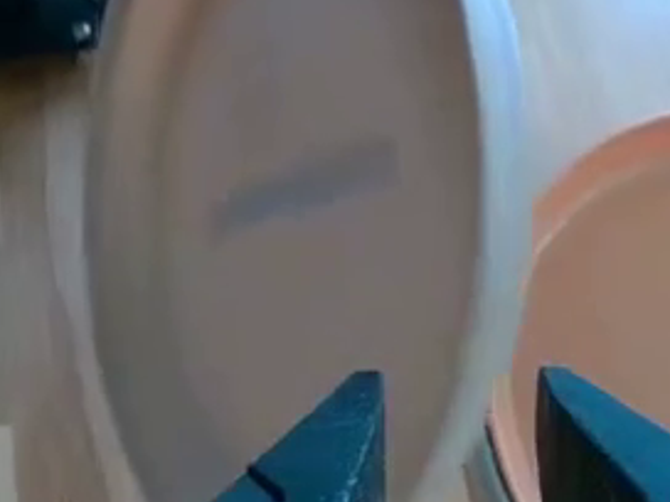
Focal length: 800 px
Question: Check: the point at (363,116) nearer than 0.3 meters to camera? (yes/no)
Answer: yes

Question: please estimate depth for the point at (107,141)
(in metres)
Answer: Looks like 0.260 meters.

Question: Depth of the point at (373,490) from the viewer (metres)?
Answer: 0.081 meters from the camera.

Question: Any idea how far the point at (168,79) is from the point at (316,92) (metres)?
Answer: About 0.071 meters apart.

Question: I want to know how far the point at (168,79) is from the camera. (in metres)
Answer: Depth: 0.245 meters.

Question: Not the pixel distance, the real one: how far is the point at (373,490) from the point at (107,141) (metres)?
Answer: About 0.203 meters apart.

